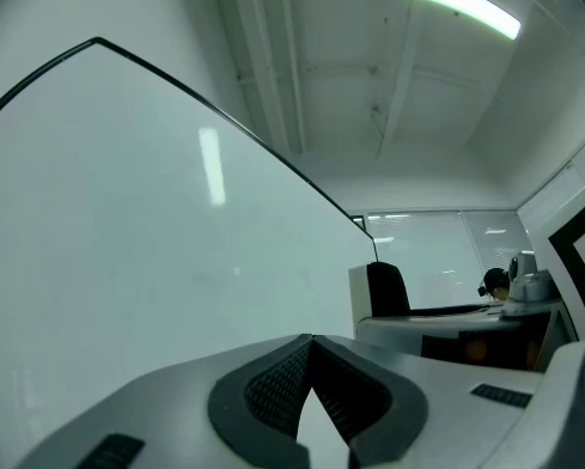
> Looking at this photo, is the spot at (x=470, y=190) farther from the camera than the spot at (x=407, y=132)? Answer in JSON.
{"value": false}
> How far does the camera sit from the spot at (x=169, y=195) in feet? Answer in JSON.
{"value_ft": 0.7}
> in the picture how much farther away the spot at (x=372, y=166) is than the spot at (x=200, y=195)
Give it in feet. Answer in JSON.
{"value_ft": 6.3}
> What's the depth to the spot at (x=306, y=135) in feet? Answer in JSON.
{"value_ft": 7.9}
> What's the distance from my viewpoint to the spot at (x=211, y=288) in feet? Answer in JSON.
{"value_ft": 0.7}
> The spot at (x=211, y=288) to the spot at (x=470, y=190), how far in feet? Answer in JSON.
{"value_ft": 10.1}
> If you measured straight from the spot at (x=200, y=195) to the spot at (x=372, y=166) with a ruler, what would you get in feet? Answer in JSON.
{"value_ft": 7.9}
